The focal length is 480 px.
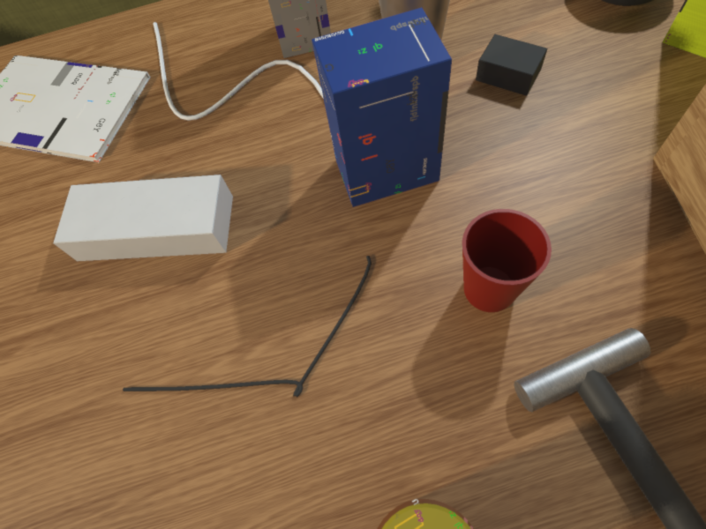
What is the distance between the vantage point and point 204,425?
426 mm

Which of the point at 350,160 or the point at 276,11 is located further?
the point at 276,11

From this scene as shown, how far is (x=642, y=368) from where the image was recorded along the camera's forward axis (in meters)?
0.41

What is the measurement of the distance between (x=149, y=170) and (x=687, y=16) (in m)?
0.63

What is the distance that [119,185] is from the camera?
50.5 cm

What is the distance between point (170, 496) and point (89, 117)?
458 millimetres

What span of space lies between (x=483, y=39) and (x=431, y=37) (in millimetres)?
260

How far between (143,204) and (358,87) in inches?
10.15

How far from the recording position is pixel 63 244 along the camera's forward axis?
19.05 inches

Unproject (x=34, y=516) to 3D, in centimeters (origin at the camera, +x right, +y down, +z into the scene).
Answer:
(-26.7, 21.1, 40.6)

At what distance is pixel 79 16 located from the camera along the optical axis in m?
0.86

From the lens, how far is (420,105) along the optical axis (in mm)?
411

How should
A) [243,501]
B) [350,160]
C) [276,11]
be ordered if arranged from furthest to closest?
1. [276,11]
2. [350,160]
3. [243,501]

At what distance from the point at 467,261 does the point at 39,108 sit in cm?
57.8

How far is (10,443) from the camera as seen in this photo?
1.429 feet

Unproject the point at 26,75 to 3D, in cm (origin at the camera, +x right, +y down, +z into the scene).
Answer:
(-43.7, -25.3, 64.7)

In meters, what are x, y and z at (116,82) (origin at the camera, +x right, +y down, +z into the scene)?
(-0.305, -0.235, 0.624)

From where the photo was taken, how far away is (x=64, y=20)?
864mm

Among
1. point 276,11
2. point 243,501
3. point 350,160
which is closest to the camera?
point 243,501

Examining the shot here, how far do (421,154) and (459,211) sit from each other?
2.89 inches

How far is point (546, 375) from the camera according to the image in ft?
1.29

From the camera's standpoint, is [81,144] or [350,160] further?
[81,144]

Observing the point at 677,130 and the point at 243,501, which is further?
the point at 677,130
